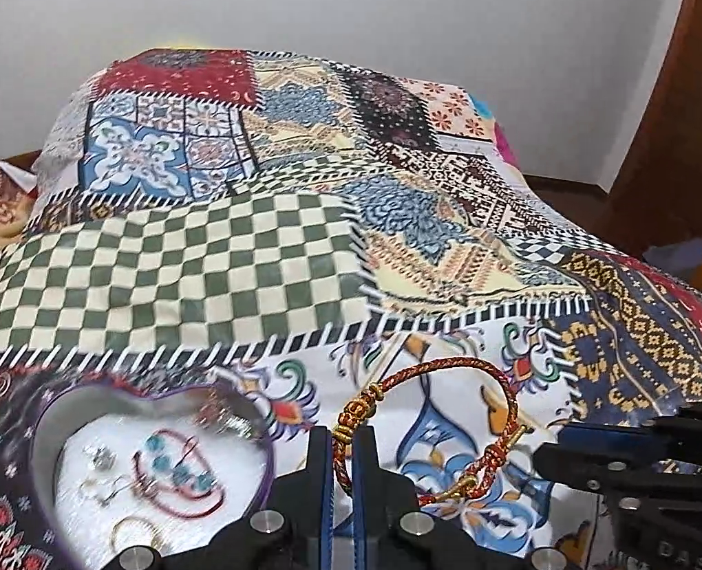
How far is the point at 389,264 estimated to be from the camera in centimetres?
25.5

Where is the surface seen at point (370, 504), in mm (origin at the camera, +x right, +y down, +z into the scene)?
(4, 47, 82)

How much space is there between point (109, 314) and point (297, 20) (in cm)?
130.9

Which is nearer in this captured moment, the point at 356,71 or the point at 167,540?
the point at 167,540

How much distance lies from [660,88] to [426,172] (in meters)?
1.879

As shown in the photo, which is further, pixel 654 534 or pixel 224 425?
pixel 224 425

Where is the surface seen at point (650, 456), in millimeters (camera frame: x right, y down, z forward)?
(135, 72, 142)

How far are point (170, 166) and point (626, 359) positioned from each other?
492mm

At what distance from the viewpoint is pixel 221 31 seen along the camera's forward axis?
44.29 inches

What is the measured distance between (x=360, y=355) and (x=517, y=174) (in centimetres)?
66.6

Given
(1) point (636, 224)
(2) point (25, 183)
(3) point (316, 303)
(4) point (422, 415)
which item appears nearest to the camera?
(4) point (422, 415)

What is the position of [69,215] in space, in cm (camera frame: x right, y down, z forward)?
(-27.4, -7.6, 34.6)

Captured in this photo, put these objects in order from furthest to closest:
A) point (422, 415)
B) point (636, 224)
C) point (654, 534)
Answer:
point (636, 224), point (422, 415), point (654, 534)

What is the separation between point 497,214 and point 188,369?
48.0cm

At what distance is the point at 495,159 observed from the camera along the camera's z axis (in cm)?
69.9

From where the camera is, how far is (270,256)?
0.239 m

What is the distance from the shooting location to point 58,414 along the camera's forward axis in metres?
0.139

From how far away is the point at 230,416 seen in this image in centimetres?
16.3

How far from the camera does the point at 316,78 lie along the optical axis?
63.7 centimetres

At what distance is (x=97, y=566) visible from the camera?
0.326 ft

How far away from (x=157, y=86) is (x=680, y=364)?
0.652 meters

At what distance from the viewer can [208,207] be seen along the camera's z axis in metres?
0.270

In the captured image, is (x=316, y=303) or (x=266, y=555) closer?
(x=266, y=555)
